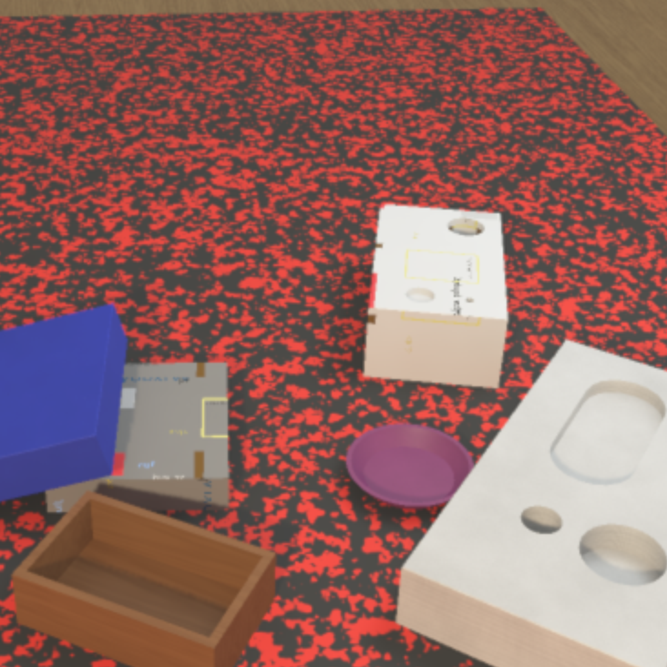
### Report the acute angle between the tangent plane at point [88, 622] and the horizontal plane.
Around 90 degrees

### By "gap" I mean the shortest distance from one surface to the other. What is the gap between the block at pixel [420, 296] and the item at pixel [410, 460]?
Around 0.052 meters

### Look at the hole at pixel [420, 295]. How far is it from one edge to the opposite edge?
Around 0.016 meters

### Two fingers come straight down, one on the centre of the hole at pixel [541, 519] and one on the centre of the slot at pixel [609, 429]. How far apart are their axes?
Around 0.077 meters

